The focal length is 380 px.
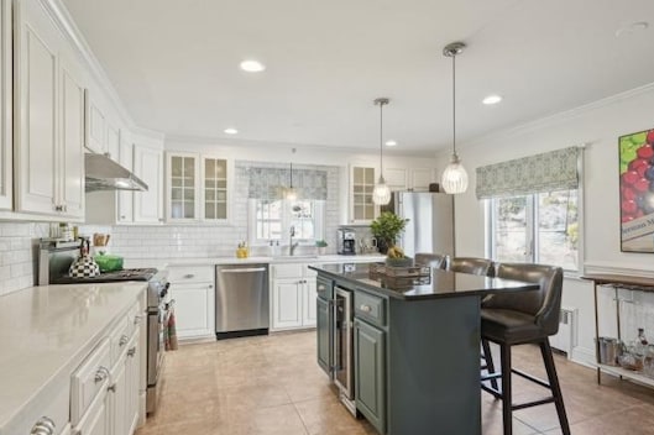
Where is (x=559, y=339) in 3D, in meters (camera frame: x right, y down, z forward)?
(2.39, 1.26, 3.81)

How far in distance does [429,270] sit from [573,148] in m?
2.21

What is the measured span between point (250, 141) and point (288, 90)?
1.86m

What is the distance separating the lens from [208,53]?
2547 mm

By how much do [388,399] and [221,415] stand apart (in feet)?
4.14

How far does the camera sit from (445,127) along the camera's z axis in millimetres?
4432

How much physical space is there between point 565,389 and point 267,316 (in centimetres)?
307

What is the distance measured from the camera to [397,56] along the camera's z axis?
8.51 feet

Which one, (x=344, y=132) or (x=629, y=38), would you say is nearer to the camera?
(x=629, y=38)

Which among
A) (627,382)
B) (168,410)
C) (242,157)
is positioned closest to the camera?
(168,410)

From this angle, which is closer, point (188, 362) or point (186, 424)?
point (186, 424)

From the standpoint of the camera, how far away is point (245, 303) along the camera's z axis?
14.6 ft

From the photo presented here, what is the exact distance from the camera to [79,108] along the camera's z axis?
2.32m

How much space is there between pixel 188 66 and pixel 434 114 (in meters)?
2.39

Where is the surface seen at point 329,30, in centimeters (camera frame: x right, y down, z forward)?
(1, -110, 227)

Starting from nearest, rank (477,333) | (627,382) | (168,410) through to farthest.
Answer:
(477,333)
(168,410)
(627,382)

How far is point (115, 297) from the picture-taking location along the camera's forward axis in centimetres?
198

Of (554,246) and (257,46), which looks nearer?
(257,46)

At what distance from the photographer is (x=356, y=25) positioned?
2.21 metres

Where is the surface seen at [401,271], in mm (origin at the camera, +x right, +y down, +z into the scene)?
(496, 363, 2499)

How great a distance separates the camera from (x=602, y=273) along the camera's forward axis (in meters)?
3.37

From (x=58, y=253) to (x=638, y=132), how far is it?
4635mm

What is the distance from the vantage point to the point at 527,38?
2381 millimetres
